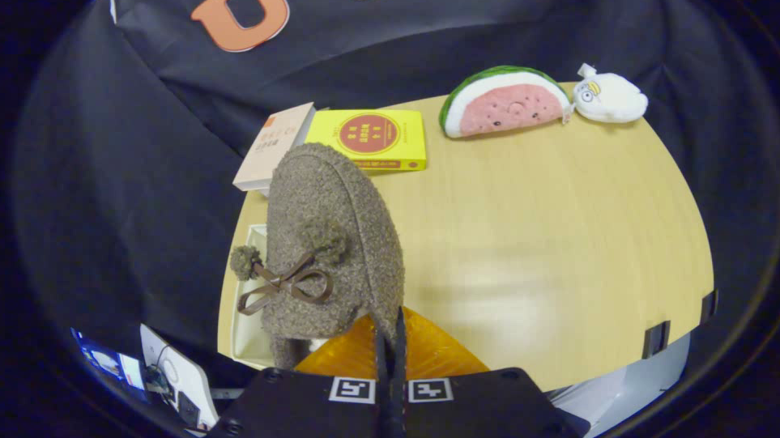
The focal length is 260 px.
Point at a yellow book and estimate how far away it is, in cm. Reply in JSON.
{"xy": [377, 136], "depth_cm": 55.3}
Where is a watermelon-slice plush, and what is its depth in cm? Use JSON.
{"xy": [510, 98], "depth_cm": 46.5}
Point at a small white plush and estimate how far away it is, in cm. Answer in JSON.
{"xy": [611, 102], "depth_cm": 40.5}
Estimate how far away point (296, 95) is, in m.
0.772
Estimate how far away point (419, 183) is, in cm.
53.3
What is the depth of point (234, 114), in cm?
80.6
